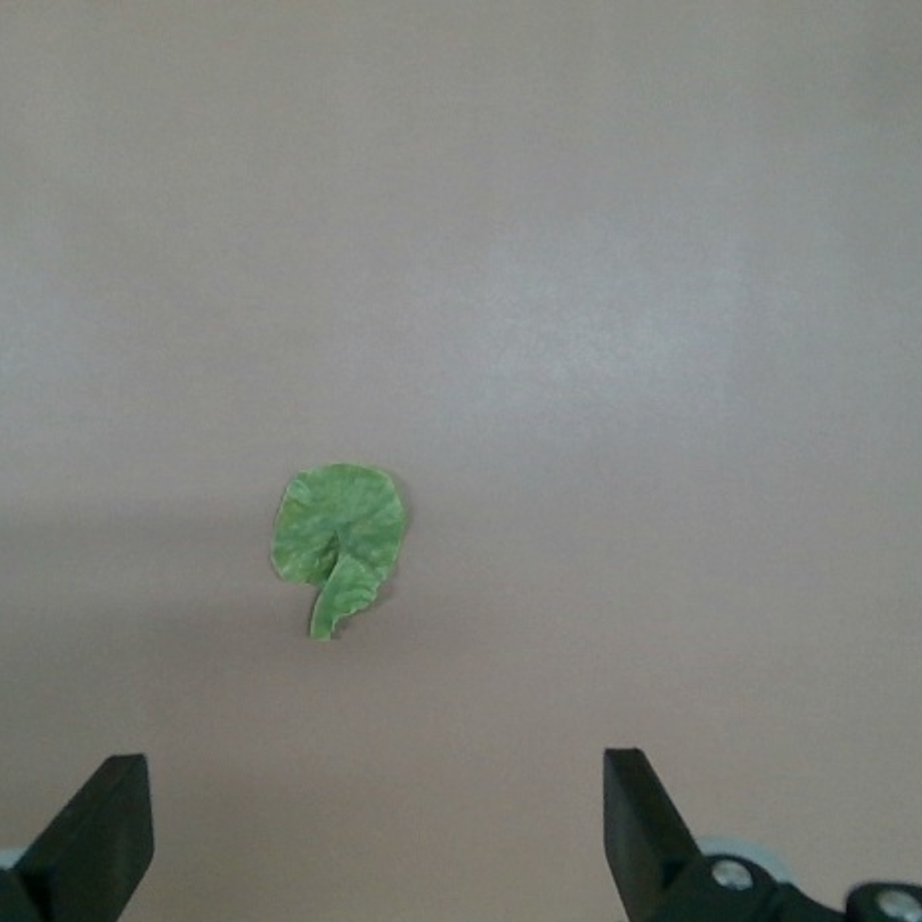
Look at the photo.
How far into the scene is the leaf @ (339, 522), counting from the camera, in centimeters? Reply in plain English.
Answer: The leaf @ (339, 522) has a depth from the camera of 63 centimeters.
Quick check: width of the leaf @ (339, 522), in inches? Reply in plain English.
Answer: In reality, the leaf @ (339, 522) is 4 inches wide.
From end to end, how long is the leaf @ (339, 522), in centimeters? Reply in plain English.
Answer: From one end to the other, the leaf @ (339, 522) is roughly 15 centimeters.
